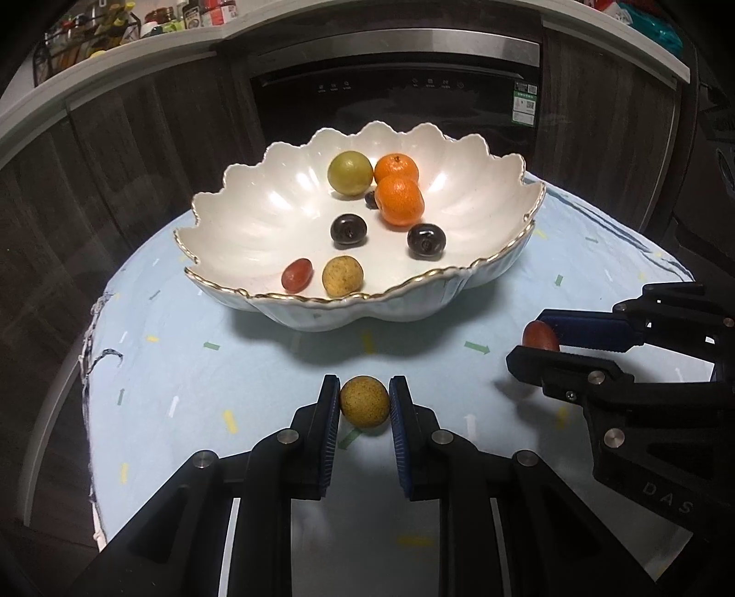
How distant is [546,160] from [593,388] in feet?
1.756

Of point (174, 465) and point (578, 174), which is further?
point (578, 174)

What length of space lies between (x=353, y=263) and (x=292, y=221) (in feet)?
0.405

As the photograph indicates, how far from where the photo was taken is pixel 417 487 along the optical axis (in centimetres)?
6.5

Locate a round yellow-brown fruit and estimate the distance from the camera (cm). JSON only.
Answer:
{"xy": [364, 402], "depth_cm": 11.0}

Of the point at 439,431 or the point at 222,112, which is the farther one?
the point at 222,112

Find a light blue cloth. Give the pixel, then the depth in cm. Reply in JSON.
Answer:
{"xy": [193, 367], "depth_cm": 17.1}

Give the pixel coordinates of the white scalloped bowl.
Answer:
(483, 275)

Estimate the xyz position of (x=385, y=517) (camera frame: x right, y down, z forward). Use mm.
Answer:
(11, 95, 107)

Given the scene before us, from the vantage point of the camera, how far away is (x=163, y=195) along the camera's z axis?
1.297 feet

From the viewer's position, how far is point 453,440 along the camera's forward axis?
7.6 cm

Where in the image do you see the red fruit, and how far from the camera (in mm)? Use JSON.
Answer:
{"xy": [540, 335], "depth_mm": 116}

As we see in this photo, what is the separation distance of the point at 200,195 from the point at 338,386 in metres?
0.216

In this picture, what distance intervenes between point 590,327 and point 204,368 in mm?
229

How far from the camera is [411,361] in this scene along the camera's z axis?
0.161 metres

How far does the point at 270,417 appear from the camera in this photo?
147 millimetres

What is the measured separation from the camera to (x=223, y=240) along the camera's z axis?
21.1 cm

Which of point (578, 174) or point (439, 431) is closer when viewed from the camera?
point (439, 431)

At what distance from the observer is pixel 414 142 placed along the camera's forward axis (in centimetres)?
27.5

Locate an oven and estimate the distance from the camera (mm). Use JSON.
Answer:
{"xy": [394, 92], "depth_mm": 408}

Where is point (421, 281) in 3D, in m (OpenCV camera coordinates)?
(0.023, -0.012, 0.106)

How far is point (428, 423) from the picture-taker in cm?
8.9
